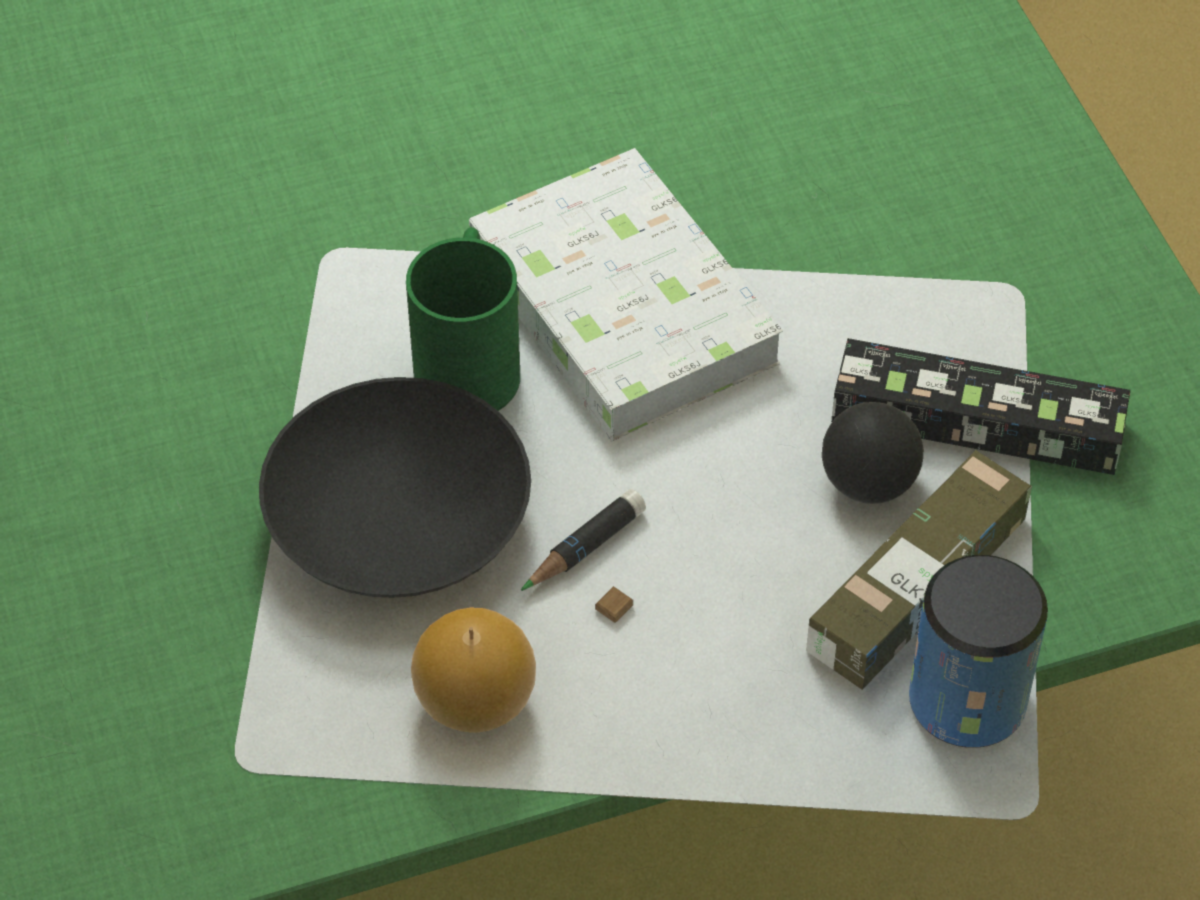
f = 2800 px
What's the z-distance of the marker seen at (x=589, y=536) from the camera, in m? 1.82 meters
From where the camera is, is the book seen at (x=629, y=294) the more distant one compared to the can seen at (x=977, y=650)? (Y/N) Y
Give me the range from the camera to the mug seen at (x=469, y=342). Report lengths in m. 1.83 meters
Let me check the distance from the can seen at (x=977, y=650) to the mug seen at (x=469, y=342). Report lengths in m. 0.40 meters
What is the depth value of pixel (x=458, y=291), in m? 1.90 meters
I'd like the distance from the camera to pixel (x=913, y=706). Report lengths in m. 1.74 meters
Can you tell me which is farther away, pixel (x=855, y=845) or pixel (x=425, y=274)? pixel (x=855, y=845)
I want to know how far pixel (x=176, y=351) is from the camera. Report lengths in m. 1.93 meters
